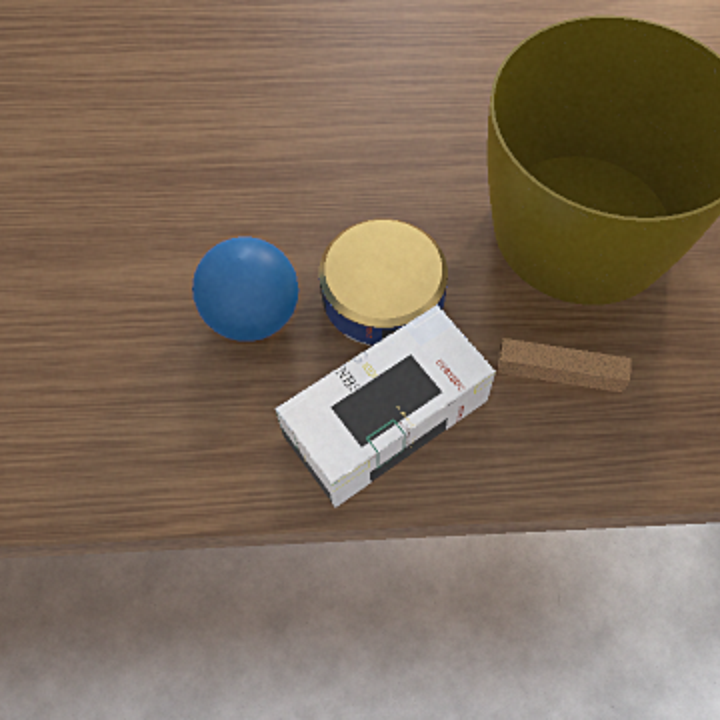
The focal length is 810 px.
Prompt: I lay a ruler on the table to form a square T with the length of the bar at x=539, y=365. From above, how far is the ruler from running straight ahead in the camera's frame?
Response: 11°

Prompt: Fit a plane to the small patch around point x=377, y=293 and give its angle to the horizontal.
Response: 0°

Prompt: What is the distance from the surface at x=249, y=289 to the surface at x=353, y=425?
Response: 0.105m

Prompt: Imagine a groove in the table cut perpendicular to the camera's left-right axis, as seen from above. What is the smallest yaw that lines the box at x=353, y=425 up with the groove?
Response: 58°

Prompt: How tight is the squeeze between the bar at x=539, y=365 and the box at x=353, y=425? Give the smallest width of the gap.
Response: 0.018m

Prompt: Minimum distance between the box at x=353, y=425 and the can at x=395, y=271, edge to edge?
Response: 0.005m

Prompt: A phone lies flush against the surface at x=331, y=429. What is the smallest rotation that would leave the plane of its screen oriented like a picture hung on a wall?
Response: 90°

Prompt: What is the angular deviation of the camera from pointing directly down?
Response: 27°

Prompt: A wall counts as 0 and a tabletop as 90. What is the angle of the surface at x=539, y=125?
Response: 10°

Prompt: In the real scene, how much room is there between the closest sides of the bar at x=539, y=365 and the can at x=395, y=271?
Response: 0.047m

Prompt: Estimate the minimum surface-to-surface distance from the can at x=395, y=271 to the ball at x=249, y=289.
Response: 0.014m

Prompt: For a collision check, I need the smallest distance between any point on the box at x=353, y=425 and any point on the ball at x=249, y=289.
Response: 0.053m

